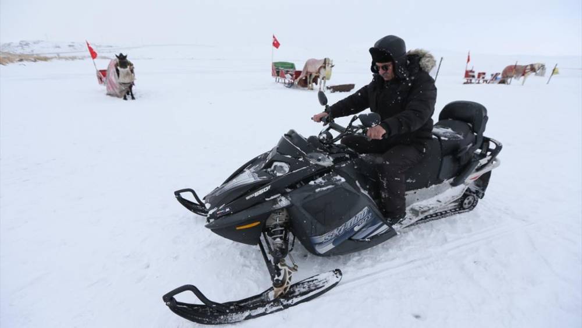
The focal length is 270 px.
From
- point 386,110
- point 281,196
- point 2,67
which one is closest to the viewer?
point 281,196

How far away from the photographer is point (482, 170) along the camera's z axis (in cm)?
323

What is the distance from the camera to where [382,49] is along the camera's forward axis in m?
2.35

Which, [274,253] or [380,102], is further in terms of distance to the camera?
[380,102]

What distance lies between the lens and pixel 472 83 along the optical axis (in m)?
18.3

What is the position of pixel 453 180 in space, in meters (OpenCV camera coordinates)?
(1.89, 0.20, 3.10)

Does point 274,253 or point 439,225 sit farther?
point 439,225

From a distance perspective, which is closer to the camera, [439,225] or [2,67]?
[439,225]

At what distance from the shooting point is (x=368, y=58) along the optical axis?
44375 mm

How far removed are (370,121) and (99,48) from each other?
6742cm

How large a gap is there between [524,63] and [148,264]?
62321 millimetres

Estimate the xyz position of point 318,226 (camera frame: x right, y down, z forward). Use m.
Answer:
(0.24, 0.53, 2.29)

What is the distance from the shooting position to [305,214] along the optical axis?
223 cm

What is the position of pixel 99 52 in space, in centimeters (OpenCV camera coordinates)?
(-3066, -1782, 4284)

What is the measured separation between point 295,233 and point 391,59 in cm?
177

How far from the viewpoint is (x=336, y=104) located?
3223mm

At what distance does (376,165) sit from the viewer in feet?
8.43

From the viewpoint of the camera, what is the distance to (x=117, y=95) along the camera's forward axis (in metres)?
9.91

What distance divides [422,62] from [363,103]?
0.77 m

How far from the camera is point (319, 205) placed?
227 cm

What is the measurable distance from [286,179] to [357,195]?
673 millimetres

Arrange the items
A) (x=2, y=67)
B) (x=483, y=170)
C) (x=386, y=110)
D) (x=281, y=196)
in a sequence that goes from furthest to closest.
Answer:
(x=2, y=67), (x=483, y=170), (x=386, y=110), (x=281, y=196)

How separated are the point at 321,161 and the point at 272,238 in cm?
79
